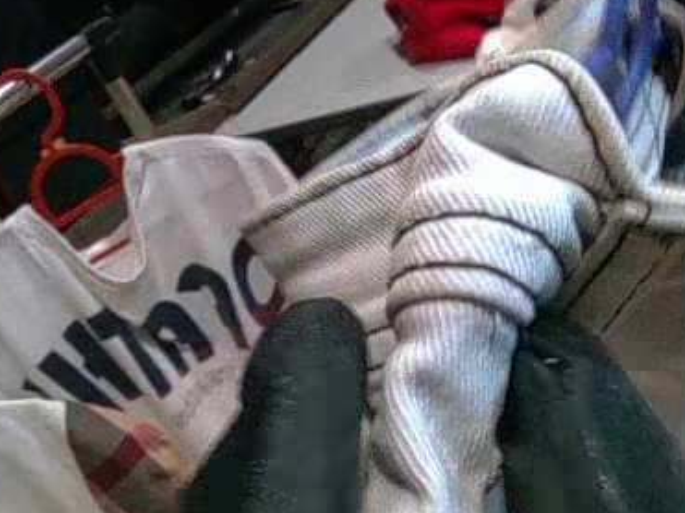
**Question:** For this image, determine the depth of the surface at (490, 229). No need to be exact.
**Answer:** 8 cm

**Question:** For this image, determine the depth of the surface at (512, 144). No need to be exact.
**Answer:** 9 cm

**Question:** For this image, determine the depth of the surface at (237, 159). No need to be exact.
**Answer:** 70 cm

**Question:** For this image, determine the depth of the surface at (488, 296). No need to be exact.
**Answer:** 8 cm

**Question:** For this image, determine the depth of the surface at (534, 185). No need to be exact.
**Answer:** 9 cm

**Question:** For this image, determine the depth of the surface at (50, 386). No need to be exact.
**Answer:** 69 cm

